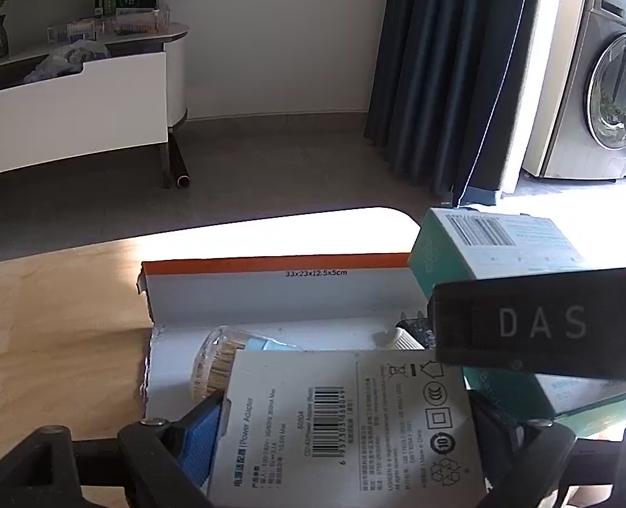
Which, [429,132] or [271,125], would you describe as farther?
[271,125]

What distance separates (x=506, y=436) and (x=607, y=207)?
172.5 cm

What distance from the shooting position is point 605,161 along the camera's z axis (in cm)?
160.2

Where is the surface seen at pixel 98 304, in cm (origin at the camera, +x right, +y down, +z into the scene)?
(-15.0, 3.2, 29.7)

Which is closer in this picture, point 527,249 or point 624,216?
point 527,249

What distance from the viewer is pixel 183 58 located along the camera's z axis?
43.84 inches

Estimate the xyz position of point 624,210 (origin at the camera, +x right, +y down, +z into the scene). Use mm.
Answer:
(1168, -195, 1469)

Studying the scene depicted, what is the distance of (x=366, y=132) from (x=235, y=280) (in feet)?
4.622

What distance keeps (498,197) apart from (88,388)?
1240mm

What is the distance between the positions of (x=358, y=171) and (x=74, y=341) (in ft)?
4.003

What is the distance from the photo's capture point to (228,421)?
127 mm

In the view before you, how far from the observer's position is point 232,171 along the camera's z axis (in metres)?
1.340

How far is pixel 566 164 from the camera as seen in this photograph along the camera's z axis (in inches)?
60.30

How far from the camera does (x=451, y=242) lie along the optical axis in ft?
0.616

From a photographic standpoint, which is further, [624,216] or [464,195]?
[624,216]

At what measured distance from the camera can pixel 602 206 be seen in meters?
1.457

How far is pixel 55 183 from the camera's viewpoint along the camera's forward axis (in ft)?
4.038

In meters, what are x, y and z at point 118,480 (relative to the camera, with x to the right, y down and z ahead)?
(-0.045, 0.049, 0.088)

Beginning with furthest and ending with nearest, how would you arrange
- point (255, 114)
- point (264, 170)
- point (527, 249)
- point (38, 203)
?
point (255, 114) → point (264, 170) → point (38, 203) → point (527, 249)

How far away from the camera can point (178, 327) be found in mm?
283

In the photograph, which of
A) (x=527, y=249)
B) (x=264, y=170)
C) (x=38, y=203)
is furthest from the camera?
(x=264, y=170)

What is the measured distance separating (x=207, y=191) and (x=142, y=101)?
341 mm

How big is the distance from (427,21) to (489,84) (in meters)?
0.279
